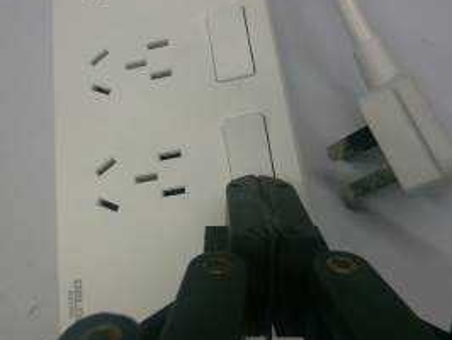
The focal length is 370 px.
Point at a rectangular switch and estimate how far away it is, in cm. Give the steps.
Pixel: (228, 33)
Opposite edges: (210, 47), (249, 40)
Span in pixels = √((249 - 210)² + (47 - 40)²) = 40 px
Physical span ≈ 1.4 cm
Distance from the camera = focal length × physical span / span in pixels = 370 × 1.4 / 40 = 12.9 cm
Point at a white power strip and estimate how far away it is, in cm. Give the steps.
Pixel: (172, 113)
Opposite edges: (56, 154), (295, 148)
Span in pixels = √((295 - 56)² + (154 - 148)²) = 239 px
Physical span ≈ 8.6 cm
Distance from the camera = focal length × physical span / span in pixels = 370 × 8.6 / 239 = 13.3 cm
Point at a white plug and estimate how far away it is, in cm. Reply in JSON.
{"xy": [403, 130], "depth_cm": 10.2}
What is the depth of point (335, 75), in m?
0.146
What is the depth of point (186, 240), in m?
0.118
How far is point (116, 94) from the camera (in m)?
0.136
